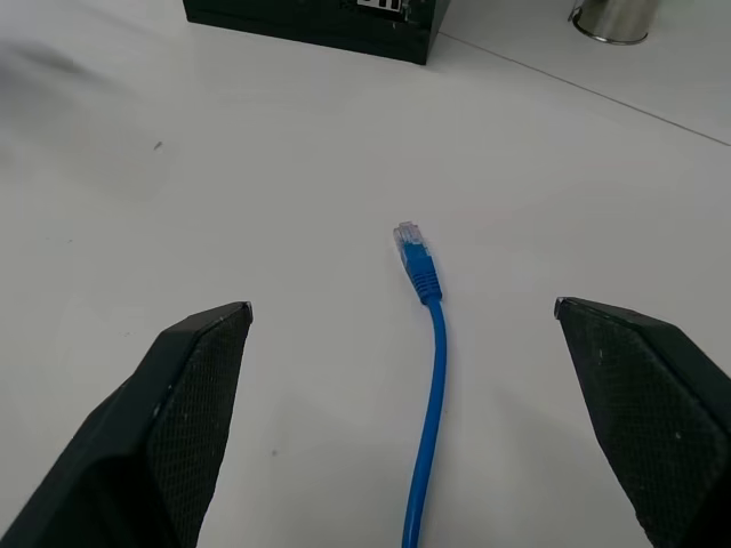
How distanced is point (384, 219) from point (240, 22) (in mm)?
212

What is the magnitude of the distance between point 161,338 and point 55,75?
0.292m

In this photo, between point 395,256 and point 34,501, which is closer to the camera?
point 34,501

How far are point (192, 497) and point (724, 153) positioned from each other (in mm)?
338

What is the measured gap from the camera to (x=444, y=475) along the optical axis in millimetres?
139

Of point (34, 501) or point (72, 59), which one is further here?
point (72, 59)

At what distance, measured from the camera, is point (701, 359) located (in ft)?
0.225

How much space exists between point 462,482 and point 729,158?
0.882ft

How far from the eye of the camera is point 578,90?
1.012 ft

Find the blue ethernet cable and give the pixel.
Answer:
(439, 345)

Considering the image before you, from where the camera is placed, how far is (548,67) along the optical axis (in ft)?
1.068

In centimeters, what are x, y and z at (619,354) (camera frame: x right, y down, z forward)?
(4.6, 1.4, 7.8)

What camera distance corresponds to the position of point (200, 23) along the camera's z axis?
1.088 ft

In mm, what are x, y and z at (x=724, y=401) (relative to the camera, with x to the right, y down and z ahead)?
(50, 17, 61)

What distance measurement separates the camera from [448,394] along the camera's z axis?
157 millimetres

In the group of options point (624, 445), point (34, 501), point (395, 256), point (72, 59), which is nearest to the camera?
point (34, 501)

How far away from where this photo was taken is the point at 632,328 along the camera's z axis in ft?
0.249

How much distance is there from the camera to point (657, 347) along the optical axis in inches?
2.79
